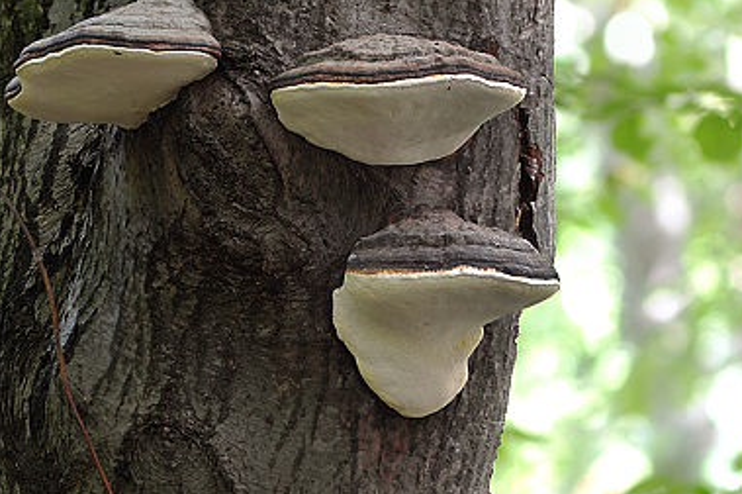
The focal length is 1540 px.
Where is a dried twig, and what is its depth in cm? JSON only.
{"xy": [51, 308], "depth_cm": 97.1}
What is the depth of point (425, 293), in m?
0.87
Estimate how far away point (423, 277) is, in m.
0.86
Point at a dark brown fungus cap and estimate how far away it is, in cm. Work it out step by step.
Pixel: (394, 97)
Opposite edges: (273, 100), (525, 93)
Span in pixels = sqrt((525 - 273)^2 + (100 - 93)^2) = 252 px
Physical span: about 13.9 cm
Distance from the camera = focal length * physical span / span in pixels = 1540 * 13.9 / 252 = 84.9 cm
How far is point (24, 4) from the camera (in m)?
1.09
